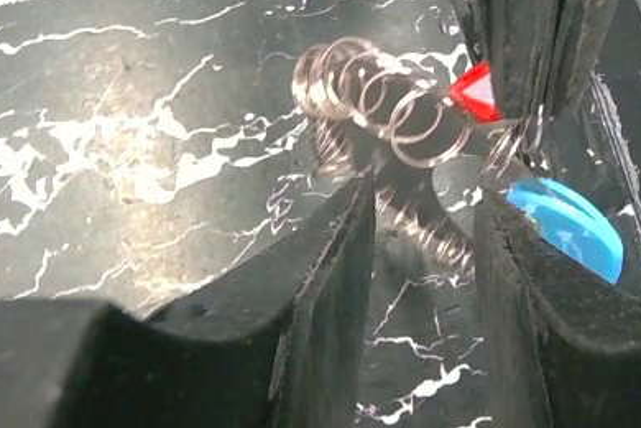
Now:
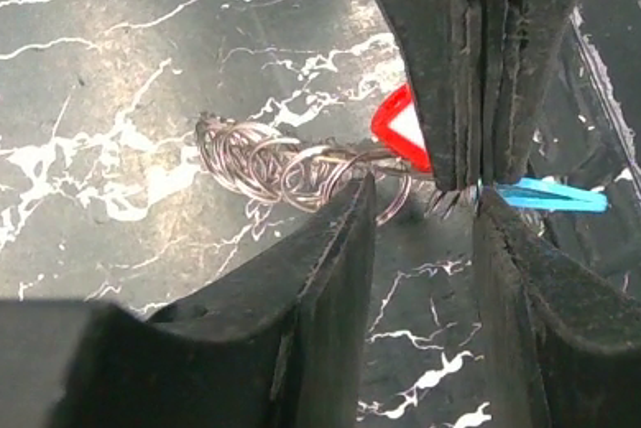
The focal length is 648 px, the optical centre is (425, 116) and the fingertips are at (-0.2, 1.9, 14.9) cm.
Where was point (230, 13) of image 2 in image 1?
[272, 20]
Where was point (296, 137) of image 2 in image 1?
[321, 140]
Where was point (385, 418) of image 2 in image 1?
[380, 423]
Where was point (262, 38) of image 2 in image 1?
[299, 46]
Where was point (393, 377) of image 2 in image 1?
[392, 382]
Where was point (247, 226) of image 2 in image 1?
[267, 219]
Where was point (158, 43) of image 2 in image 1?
[203, 40]
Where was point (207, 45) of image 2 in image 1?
[248, 46]
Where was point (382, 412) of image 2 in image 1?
[378, 416]
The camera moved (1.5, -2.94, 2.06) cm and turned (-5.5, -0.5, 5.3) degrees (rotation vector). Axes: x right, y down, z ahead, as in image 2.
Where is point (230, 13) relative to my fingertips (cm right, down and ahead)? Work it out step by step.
Match in image 1: (272, 20)
Lens distortion: small
Without the rotation = (272, 20) rotated by (5.5, 0.5, -5.3) degrees = (264, -30)
Parallax in y = -30 - 13 = -43 px
Pixels from centre = -30 - 116 = -146 px
Depth = (focal length · move down - pixels from centre · move ahead) / parallax = (648 · (-2.94) - (-146) · 2.06) / (-43) = (-1905.12 - (-300.76)) / (-43) = -1604.36 / (-43) = 37.3 cm
Right of the camera = (x - centre x) · depth / focal length = (230 - 425) · 37.3 / 648 = -11.2 cm
Down from the camera = (y - centre y) · depth / focal length = (13 - 116) · 37.3 / 648 = -5.9 cm
Offset = (right, down, depth) - fingertips = (-11.2, -5.9, 37.3) - (-0.2, 1.9, 14.9) = (-11.0, -7.8, 22.4) cm
Would the fingertips close on that exact spot? no
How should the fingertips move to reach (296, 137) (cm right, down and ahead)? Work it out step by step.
Match in image 1: (321, 140)
Lens distortion: small
Without the rotation = (321, 140) rotated by (5.5, 0.5, -5.3) degrees = (327, 87)
Parallax in y = 87 - 137 = -50 px
Pixels from centre = 87 - 116 = -29 px
Depth = (focal length · move down - pixels from centre · move ahead) / parallax = (648 · (-2.94) - (-29) · 2.06) / (-50) = (-1905.12 - (-59.74)) / (-50) = -1845.38 / (-50) = 36.9 cm
Right of the camera = (x - centre x) · depth / focal length = (296 - 425) · 36.9 / 648 = -7.3 cm
Down from the camera = (y - centre y) · depth / focal length = (137 - 116) · 36.9 / 648 = 1.2 cm
Offset = (right, down, depth) - fingertips = (-7.3, 1.2, 36.9) - (-0.2, 1.9, 14.9) = (-7.1, -0.7, 22.0) cm
Would the fingertips close on that exact spot? no
